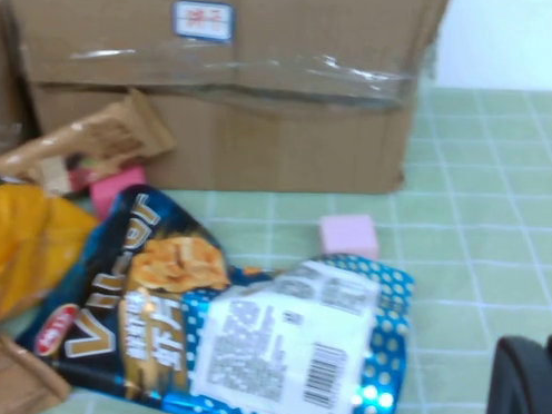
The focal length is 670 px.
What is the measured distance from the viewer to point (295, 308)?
378 mm

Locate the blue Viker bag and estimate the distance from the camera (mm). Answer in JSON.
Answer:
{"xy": [243, 336], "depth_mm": 383}

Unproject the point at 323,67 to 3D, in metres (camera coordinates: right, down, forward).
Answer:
(0.032, -0.095, 0.456)

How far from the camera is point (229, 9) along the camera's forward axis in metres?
0.429

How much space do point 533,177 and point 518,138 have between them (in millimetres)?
58

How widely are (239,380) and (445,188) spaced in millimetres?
266

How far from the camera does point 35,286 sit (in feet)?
1.349

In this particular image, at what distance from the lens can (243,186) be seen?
53.9 cm

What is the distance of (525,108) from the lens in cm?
66.0

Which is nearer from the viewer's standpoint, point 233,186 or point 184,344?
point 184,344

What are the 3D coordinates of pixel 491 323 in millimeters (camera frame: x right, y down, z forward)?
(142, 77, 449)

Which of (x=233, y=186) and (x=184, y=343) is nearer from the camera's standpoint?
(x=184, y=343)

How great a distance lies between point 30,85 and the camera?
1.529 feet

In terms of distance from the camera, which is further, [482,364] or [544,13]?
[544,13]

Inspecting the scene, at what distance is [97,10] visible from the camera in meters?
0.430

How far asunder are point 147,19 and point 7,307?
0.199 meters

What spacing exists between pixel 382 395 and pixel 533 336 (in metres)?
0.138

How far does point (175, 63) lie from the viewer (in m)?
0.454
